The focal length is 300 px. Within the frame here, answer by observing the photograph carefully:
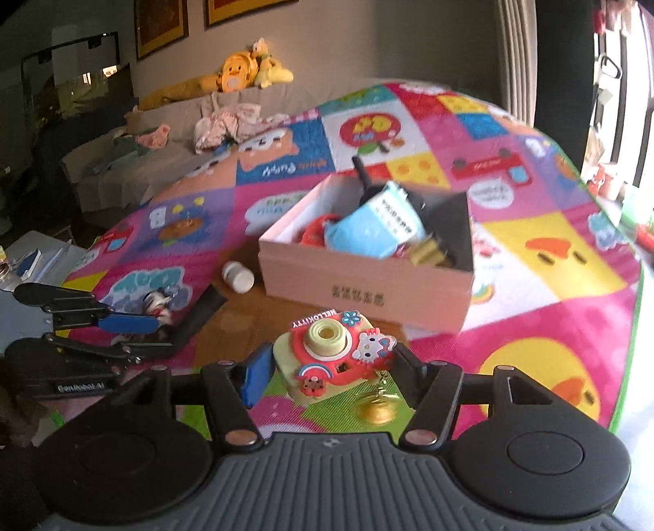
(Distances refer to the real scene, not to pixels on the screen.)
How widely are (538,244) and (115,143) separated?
2126 mm

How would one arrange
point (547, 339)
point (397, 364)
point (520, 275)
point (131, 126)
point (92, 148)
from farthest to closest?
point (131, 126) → point (92, 148) → point (520, 275) → point (547, 339) → point (397, 364)

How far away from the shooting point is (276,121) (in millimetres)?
1153

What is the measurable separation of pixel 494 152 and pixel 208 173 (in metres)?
0.578

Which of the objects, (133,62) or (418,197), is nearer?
(418,197)

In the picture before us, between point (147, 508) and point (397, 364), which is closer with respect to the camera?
point (147, 508)

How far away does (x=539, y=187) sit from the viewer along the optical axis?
0.464 metres

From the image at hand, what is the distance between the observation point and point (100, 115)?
5.280 feet

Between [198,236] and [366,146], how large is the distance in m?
0.368

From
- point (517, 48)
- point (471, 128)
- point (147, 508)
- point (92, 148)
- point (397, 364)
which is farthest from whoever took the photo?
point (92, 148)

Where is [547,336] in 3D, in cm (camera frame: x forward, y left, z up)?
(24.5, -21.5, -5.9)

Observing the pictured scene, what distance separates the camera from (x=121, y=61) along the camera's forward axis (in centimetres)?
168.4

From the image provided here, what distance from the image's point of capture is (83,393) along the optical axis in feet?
0.434

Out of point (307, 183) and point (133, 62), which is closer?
point (307, 183)

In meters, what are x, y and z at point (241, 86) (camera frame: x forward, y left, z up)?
(1.410, 0.500, 1.062)

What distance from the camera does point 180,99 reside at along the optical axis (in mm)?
1551

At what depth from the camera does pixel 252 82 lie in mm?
1394

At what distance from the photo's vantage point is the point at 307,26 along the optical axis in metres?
1.208

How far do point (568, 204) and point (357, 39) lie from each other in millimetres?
1314

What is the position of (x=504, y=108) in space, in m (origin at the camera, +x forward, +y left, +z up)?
(0.819, -0.603, 0.589)

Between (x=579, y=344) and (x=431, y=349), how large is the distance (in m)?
0.166

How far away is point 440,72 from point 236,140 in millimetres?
991

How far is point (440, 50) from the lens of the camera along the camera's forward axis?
41.78 inches
